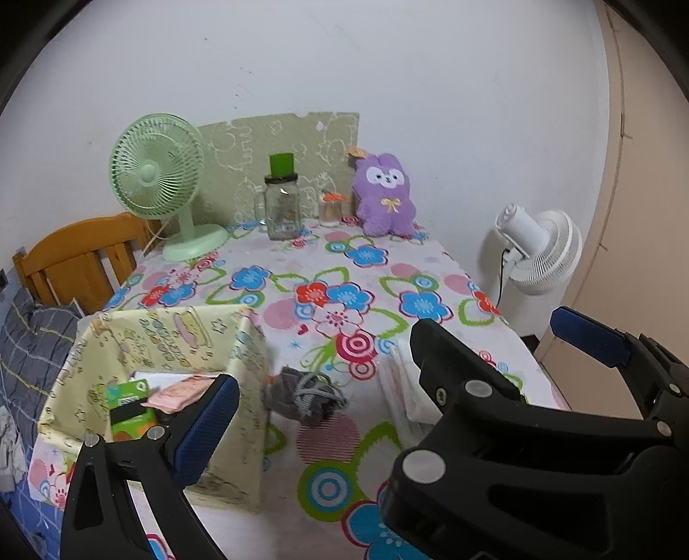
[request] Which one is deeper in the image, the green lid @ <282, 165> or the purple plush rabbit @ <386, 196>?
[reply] the purple plush rabbit
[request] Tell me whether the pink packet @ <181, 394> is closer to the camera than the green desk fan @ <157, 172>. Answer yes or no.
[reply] Yes.
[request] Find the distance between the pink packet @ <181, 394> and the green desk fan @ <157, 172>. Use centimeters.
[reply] My estimate is 39.8 centimeters.
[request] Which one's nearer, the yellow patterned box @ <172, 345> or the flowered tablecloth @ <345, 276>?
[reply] Looks like the yellow patterned box.
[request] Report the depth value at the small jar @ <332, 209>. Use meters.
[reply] About 0.599 meters.
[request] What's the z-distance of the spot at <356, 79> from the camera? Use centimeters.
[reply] I'd estimate 47.7 centimeters.
